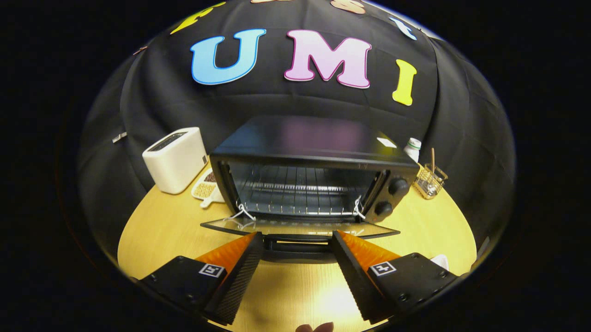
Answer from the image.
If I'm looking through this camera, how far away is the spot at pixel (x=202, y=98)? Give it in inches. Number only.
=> 18.0
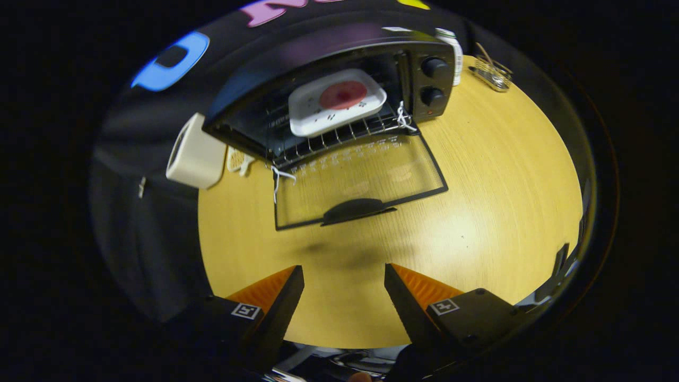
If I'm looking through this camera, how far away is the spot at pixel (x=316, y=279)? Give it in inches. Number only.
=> 10.6
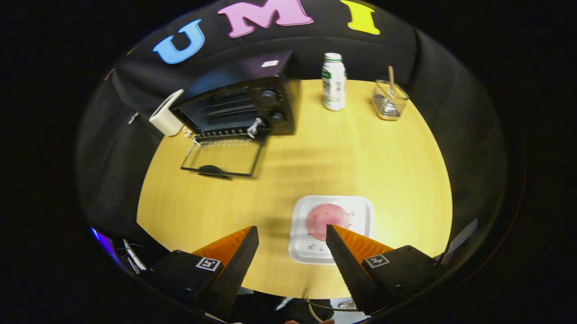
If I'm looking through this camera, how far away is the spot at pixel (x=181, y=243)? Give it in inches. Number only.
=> 11.4
